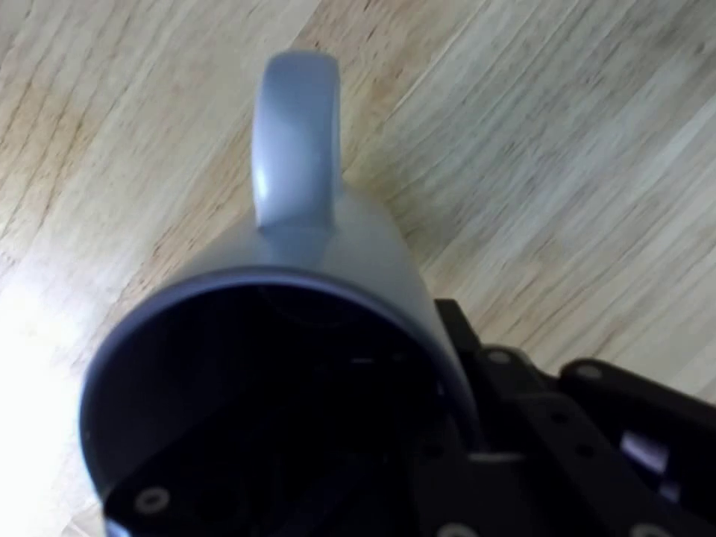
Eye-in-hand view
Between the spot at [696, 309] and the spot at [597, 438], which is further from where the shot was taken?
The spot at [696, 309], by depth.
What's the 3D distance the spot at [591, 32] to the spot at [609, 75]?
Best guess: 1.9 centimeters.
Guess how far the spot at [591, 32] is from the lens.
About 23.3 centimeters from the camera.
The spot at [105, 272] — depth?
Close to 27.0 centimeters.
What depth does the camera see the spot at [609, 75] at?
That's 23.8 centimeters.
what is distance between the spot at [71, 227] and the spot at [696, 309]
They're about 30.4 centimeters apart.
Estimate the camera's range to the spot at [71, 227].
26.4 centimeters or so.
